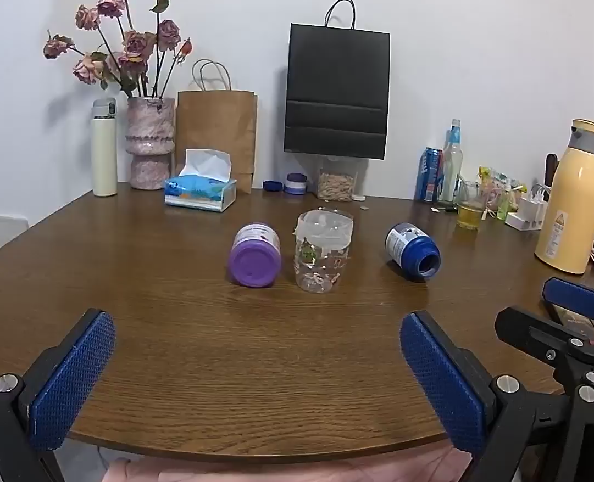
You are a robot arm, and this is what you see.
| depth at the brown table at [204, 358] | 288 millimeters. |
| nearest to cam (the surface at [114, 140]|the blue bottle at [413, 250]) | The blue bottle at [413, 250]. |
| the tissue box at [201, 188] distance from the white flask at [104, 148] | 268 millimeters. |
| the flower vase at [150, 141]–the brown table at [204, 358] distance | 634 millimeters. |
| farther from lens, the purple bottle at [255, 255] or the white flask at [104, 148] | The white flask. |
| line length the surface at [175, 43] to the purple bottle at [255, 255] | 546 millimeters. |
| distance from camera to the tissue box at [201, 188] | 672 millimeters. |
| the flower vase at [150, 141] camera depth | 743 millimeters. |
